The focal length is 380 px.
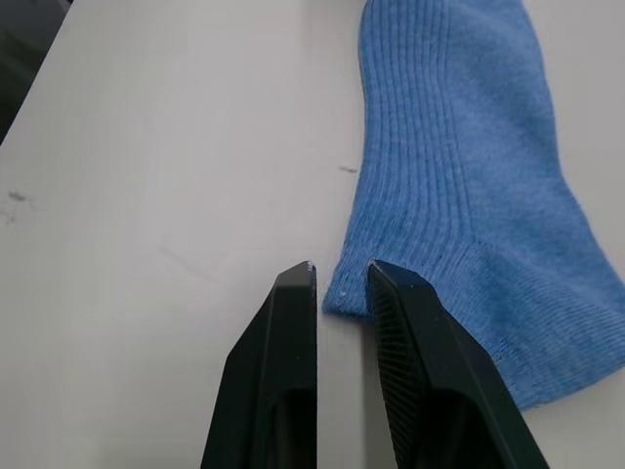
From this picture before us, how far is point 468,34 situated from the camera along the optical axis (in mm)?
146

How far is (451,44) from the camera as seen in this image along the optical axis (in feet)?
0.468

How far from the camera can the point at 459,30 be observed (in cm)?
14.6

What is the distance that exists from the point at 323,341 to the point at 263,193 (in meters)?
0.047

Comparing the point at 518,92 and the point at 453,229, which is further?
the point at 518,92

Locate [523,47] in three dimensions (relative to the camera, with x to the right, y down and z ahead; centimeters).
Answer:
(8.6, -7.5, 15.2)

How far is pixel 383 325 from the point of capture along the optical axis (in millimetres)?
83

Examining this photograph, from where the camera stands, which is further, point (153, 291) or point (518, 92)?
point (518, 92)

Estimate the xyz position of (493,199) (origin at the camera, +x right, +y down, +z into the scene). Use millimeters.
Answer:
(57, -10, 120)

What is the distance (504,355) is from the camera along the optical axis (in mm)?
96

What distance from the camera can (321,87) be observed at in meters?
0.135

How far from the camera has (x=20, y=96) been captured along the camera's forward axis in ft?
0.372

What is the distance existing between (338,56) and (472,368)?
0.121 m

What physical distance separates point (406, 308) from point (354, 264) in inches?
1.43

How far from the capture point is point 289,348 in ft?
0.214

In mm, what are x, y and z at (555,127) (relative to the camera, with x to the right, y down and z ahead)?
(90, -39, 138)

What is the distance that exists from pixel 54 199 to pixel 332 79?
3.84 inches

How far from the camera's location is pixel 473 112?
0.134m

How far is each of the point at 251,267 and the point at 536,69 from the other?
0.135m

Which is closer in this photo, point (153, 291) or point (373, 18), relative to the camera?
point (153, 291)

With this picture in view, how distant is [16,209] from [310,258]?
0.272 feet
